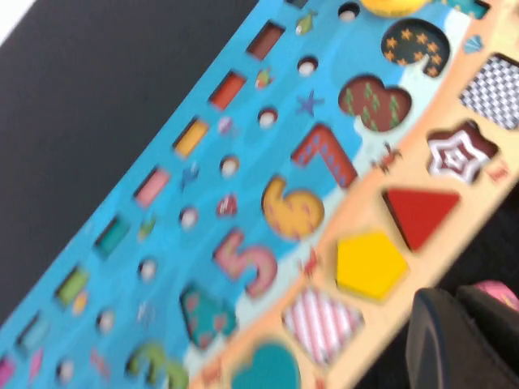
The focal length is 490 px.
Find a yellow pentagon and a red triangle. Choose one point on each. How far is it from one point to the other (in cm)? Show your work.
Yellow pentagon: at (371, 265), depth ~ 25.1 cm
Red triangle: at (418, 211), depth ~ 25.1 cm
Gap across the image ~ 3.6 cm
Depth gap = 25.1 - 25.1 = 0.0 cm
Straight-line distance = sqrt(gap across the image**2 + depth gap**2) = sqrt(3.6**2 + 0.0**2) = 3.6 cm
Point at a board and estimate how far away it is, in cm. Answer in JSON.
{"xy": [251, 239], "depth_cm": 27.3}
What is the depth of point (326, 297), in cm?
25.5
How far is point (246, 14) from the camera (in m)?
0.319
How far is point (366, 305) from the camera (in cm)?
24.8
